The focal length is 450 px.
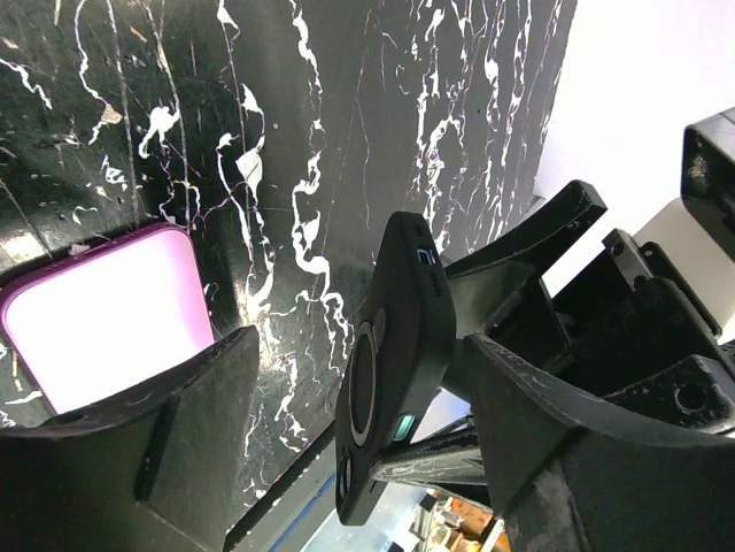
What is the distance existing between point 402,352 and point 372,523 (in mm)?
571

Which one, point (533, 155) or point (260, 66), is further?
point (533, 155)

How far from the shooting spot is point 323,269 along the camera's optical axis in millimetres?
286

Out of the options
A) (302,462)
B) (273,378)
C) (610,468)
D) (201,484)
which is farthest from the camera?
(302,462)

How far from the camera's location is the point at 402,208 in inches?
13.23

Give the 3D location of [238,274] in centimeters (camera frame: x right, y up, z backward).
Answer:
(-6.7, 0.3, -22.8)

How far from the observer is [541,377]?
0.329 ft

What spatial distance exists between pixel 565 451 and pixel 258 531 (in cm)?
36.0

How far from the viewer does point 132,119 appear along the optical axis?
0.512ft

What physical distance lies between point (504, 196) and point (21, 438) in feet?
1.688

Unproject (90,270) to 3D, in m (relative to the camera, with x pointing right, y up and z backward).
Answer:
(-0.100, 0.003, -0.159)

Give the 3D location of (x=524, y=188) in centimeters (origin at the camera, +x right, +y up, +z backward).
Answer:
(19.4, 11.5, -55.7)

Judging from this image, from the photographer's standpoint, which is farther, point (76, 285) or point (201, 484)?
point (76, 285)

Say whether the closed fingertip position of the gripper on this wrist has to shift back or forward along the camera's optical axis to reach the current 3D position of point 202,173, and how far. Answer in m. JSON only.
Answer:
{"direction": "forward", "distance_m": 0.038}

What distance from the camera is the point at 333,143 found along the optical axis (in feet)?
0.804

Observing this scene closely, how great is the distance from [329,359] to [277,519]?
0.157 meters

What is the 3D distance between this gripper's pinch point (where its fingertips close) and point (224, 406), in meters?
0.054

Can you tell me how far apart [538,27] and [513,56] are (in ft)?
0.153

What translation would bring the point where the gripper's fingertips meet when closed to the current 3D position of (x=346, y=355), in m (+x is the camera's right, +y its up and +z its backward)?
(-0.016, -0.041, -0.210)

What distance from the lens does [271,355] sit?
0.917 feet

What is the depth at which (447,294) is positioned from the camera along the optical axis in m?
0.143

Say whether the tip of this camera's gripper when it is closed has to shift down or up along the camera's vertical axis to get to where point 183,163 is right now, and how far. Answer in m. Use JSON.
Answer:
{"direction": "up", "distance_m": 0.066}

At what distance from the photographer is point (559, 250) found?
208 mm

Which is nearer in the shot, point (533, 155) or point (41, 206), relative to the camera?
point (41, 206)

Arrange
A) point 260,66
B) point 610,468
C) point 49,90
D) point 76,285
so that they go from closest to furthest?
point 610,468 → point 49,90 → point 76,285 → point 260,66

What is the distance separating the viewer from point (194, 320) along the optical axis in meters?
0.208

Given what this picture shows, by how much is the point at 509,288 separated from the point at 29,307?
0.197 meters
